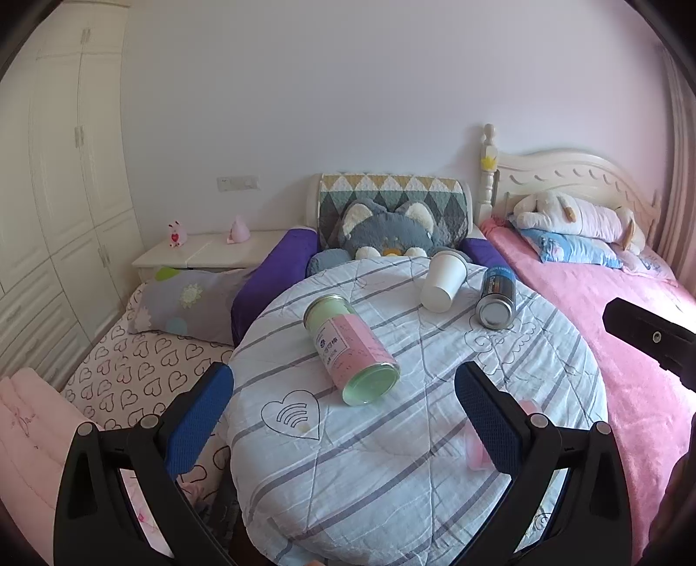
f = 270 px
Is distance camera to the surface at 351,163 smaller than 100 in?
yes
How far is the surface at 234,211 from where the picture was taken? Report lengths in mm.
1436
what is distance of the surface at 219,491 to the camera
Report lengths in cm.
49.1
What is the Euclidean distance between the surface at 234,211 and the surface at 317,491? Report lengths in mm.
1520
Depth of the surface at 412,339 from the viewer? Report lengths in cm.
36.5
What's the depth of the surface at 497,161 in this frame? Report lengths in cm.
104.9
